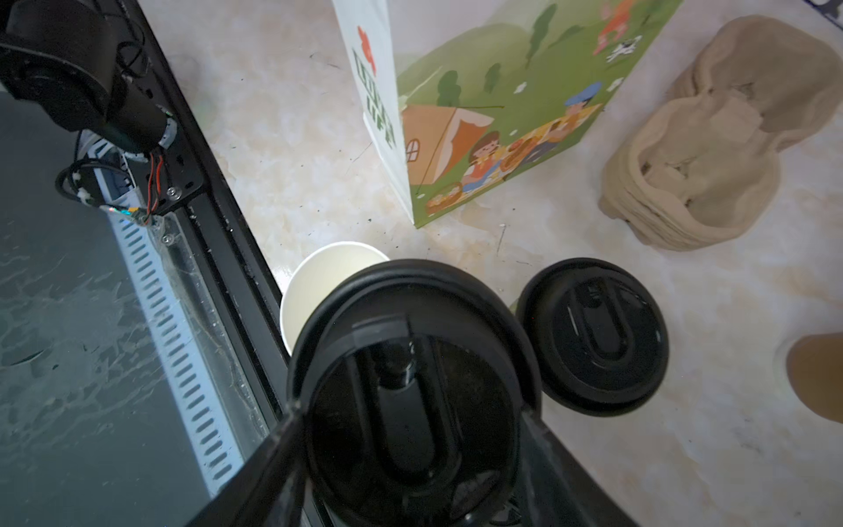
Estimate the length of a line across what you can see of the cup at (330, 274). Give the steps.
Real size ≈ 7.9 cm
Edges: (280, 324), (363, 243)
Apparent size = sqrt((363 - 280)^2 + (324 - 243)^2) = 116 px
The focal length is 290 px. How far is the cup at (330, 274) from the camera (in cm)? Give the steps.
Distance = focal length * real size / apparent size = 290 * 7.9 / 116 = 19.8 cm
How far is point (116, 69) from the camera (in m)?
0.269
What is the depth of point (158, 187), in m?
0.328
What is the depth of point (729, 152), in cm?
25.2
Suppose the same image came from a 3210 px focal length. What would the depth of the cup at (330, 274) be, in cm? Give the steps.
Distance = focal length * real size / apparent size = 3210 * 7.9 / 116 = 218.6 cm
